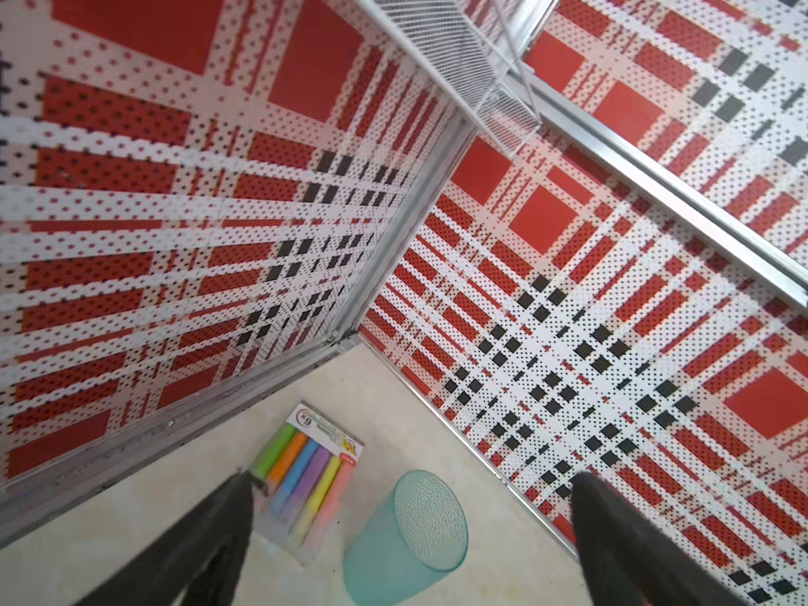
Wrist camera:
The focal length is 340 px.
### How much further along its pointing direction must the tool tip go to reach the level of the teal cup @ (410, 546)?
It's 0.095 m.

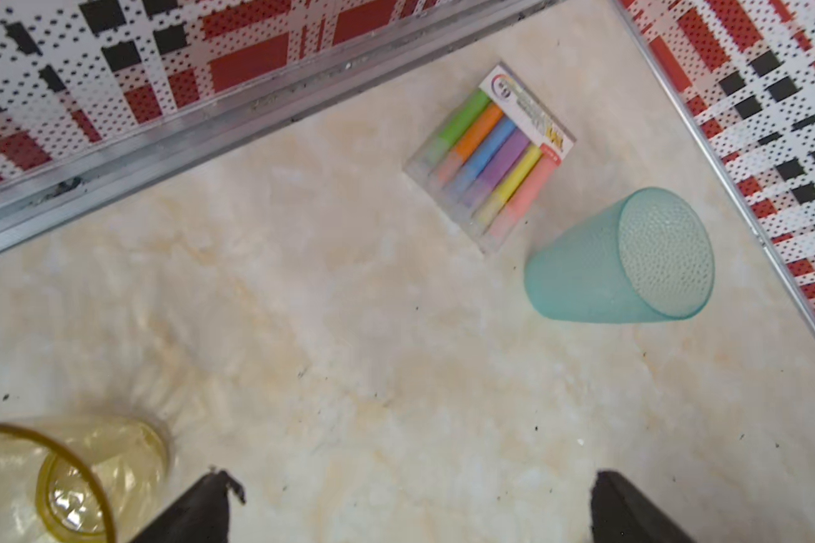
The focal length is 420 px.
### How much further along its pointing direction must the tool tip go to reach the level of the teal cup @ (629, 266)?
It's 0.157 m.

